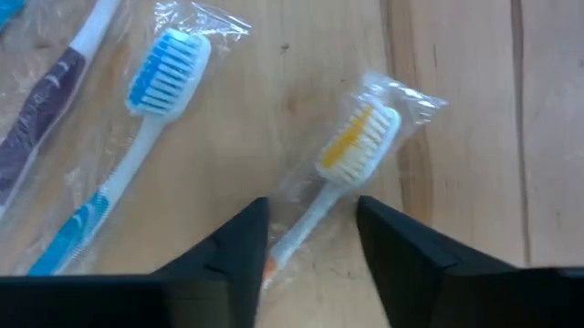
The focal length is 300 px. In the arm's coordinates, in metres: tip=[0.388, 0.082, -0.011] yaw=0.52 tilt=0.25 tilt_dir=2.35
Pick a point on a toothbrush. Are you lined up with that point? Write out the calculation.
Toothbrush: pixel (49, 99)
Where the gripper would land: (319, 211)
Gap right in the image ≈ -0.094 m
Gap up in the image ≈ 0.040 m
Image right, in the arm's axes = (cos(yaw), sin(yaw)) = (cos(0.52), sin(0.52)) = (0.868, 0.497)
Image up, in the arm's axes = (-sin(yaw), cos(yaw)) = (-0.497, 0.868)
Move = gap right * image right + gap up * image up = -0.094 * (0.868, 0.497) + 0.040 * (-0.497, 0.868) = (-0.101, -0.012) m
Goal = tip + move = (0.388, 0.082) + (-0.101, -0.012) = (0.287, 0.070) m
Length of the move = sqrt((-0.101)^2 + (-0.012)^2) = 0.102 m
Lined up (within 0.02 m)? 0.102 >= 0.02, so no
